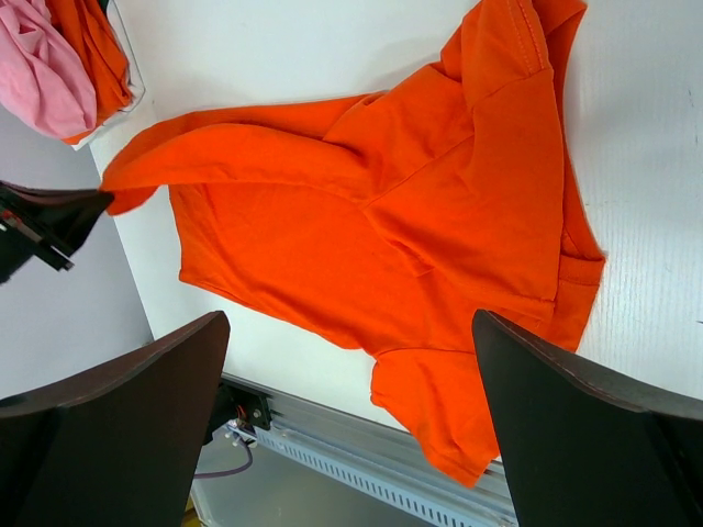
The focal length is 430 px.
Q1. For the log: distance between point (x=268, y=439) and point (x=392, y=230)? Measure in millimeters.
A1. 489 mm

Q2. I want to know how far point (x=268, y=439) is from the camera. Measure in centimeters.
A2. 72 cm

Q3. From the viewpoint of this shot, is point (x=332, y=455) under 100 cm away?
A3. yes

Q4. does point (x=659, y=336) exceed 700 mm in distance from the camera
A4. no

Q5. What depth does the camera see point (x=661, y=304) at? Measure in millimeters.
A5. 308 mm

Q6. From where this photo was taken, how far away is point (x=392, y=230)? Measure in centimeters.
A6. 40 cm

